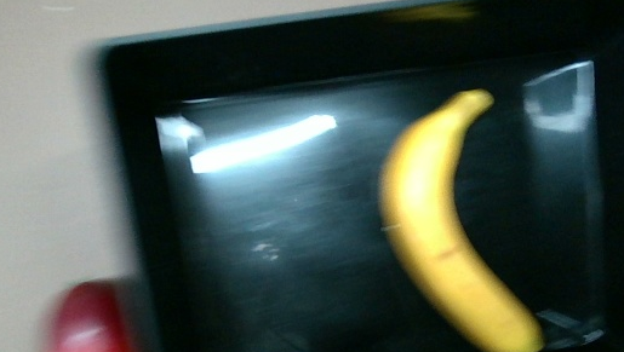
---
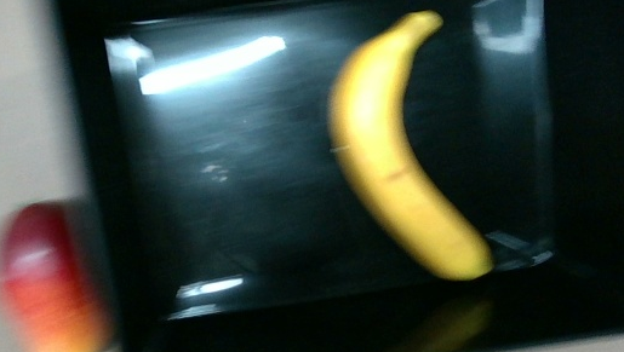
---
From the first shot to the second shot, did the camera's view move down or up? Down
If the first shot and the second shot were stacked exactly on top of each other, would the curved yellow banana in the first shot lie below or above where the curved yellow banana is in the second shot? Below
